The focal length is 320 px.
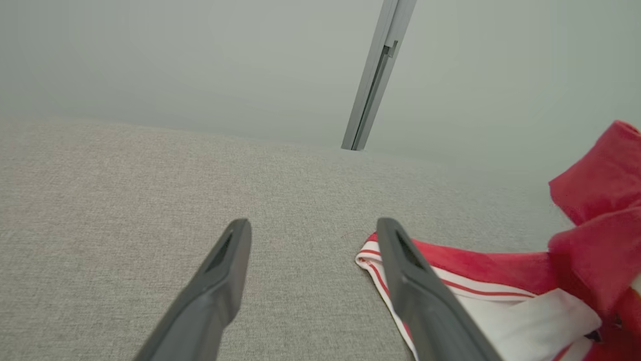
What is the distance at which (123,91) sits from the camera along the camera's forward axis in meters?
0.649

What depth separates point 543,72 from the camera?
0.809m

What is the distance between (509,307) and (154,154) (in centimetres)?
37.0

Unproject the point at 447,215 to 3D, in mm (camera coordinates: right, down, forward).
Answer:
(145, 40, 358)

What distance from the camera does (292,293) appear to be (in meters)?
0.221

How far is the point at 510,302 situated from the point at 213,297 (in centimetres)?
25.1

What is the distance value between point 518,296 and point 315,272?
0.543ft

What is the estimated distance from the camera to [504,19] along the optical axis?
0.724 meters

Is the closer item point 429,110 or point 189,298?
point 189,298

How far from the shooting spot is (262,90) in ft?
2.315

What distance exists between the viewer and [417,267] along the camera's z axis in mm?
80

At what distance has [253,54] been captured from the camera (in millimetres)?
663

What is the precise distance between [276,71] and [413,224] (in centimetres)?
49.4

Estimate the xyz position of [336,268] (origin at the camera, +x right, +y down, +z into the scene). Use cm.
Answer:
(1.3, 7.0, 25.0)

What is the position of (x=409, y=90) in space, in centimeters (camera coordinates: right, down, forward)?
(21.4, -21.4, 77.9)

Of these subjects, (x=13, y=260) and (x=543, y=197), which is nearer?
(x=13, y=260)

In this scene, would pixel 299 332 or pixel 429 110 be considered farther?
pixel 429 110

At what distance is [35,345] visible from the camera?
157 millimetres

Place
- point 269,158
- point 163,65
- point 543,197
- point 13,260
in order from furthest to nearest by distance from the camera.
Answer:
1. point 163,65
2. point 543,197
3. point 269,158
4. point 13,260

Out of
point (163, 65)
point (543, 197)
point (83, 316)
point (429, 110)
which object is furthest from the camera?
point (429, 110)

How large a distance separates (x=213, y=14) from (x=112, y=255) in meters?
0.541

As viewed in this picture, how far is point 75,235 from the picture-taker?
0.224 metres

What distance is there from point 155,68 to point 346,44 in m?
0.390
